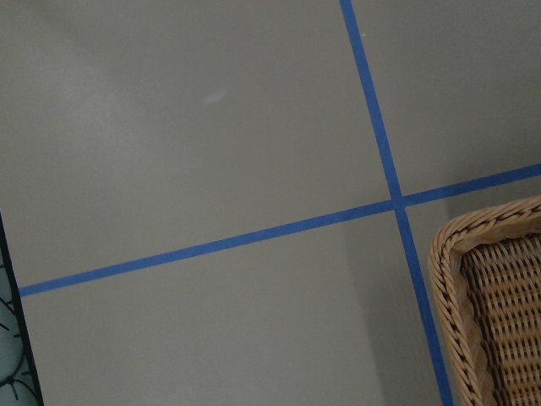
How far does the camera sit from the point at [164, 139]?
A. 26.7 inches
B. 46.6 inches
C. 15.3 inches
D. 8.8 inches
C. 15.3 inches
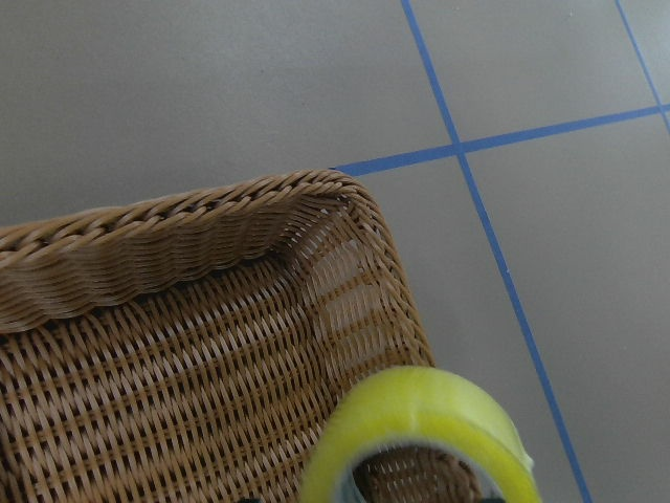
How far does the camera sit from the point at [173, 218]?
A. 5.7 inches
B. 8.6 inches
B. 8.6 inches
